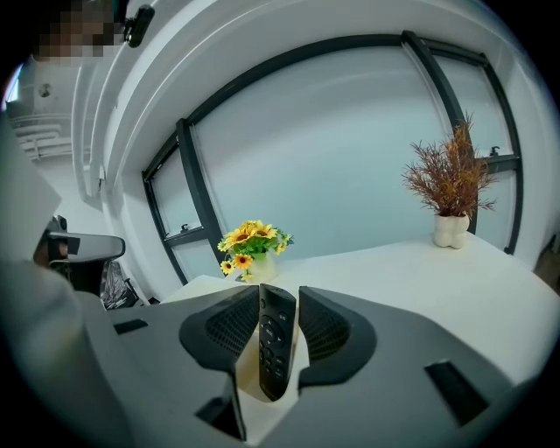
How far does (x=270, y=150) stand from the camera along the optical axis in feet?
2.228

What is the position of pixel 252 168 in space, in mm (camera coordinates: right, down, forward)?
(-162, -324, 744)

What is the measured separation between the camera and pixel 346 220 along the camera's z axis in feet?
2.159

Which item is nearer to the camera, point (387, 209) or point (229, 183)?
point (387, 209)

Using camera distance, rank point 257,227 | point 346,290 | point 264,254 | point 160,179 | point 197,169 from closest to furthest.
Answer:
1. point 346,290
2. point 264,254
3. point 257,227
4. point 197,169
5. point 160,179

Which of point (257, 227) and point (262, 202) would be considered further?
point (262, 202)

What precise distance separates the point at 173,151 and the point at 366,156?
4.604ft

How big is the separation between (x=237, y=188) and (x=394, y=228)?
0.954 metres

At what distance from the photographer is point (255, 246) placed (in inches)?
12.67

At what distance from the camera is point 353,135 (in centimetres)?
52.5

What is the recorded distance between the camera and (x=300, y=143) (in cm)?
62.0

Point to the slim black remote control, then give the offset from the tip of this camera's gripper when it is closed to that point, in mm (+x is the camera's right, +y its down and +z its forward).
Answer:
(273, 342), offset (1, 67, -2)

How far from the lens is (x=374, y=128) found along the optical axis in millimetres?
480

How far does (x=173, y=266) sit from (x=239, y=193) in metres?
1.285

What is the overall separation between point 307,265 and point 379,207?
1.696ft

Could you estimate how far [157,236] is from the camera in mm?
1175

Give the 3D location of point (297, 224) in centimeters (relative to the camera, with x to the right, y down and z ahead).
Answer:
(10.6, 0.9, 75.5)

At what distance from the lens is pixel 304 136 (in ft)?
1.975
